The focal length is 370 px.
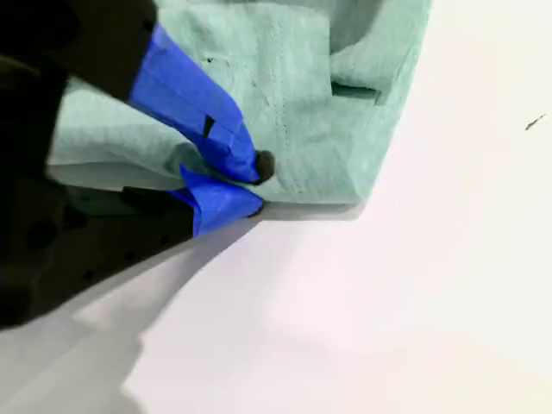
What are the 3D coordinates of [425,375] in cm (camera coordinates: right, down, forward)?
(4.6, 6.8, 13.3)

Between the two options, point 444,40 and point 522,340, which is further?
point 444,40

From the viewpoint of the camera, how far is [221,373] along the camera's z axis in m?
0.133

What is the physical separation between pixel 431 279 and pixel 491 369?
0.124 feet

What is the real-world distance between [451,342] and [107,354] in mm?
125

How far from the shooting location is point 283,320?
141 mm

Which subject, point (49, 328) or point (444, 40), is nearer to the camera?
point (49, 328)

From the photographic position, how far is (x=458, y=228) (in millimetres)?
160

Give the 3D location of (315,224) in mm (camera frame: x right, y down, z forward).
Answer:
(9, 12, 161)

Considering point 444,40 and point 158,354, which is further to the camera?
point 444,40

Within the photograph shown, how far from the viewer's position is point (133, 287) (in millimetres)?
148

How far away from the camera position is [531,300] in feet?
0.483

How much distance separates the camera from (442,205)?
0.165 m

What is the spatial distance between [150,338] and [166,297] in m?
0.016

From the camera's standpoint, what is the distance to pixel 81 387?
0.132 meters

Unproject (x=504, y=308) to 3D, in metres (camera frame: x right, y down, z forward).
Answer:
(0.080, 0.046, 0.145)

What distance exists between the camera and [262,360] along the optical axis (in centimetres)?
13.5

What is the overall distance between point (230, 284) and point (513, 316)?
0.109m

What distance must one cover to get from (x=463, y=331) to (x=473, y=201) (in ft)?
0.203

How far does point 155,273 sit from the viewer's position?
0.151m

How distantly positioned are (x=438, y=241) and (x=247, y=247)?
8.0 centimetres
